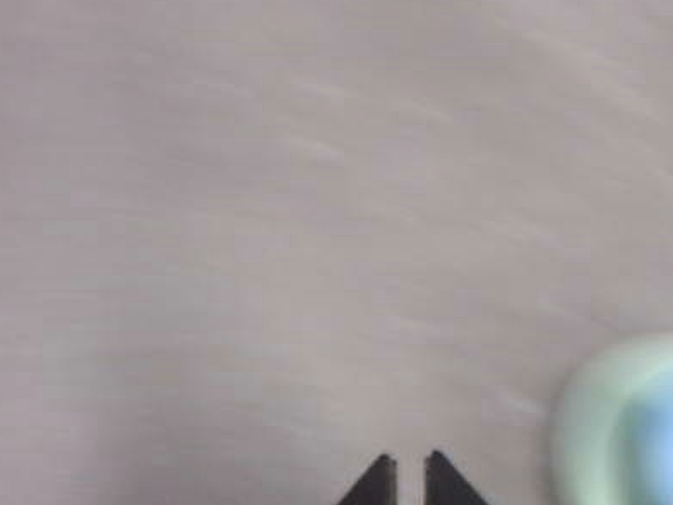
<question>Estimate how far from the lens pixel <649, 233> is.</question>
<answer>Relative to the camera, pixel <649, 233> sits at a depth of 50.4 cm.</answer>
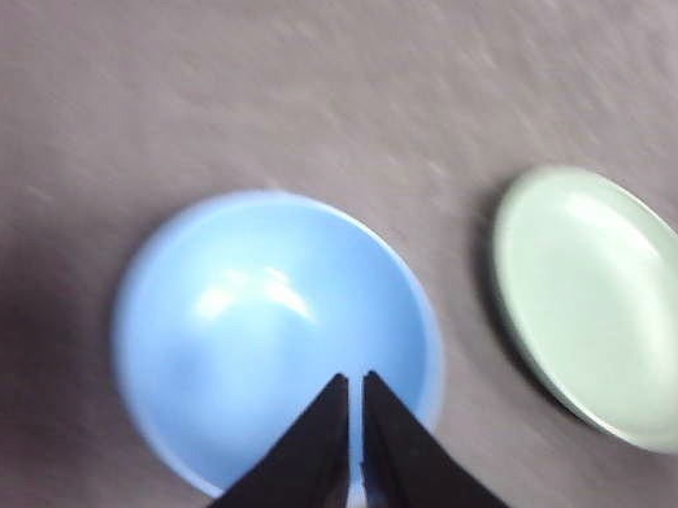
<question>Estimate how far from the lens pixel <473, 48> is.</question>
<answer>Relative to the camera, pixel <473, 48> sits at a depth of 49.1 cm.</answer>
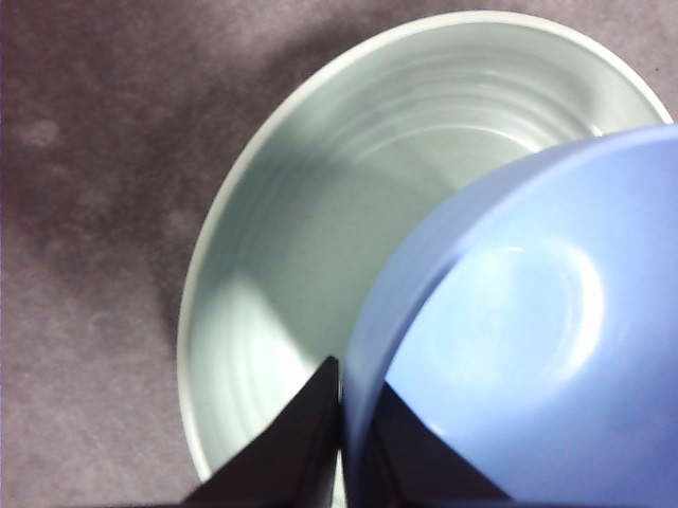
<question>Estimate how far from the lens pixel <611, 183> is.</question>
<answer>Relative to the camera, pixel <611, 183> sits at a depth of 13.1 cm.</answer>
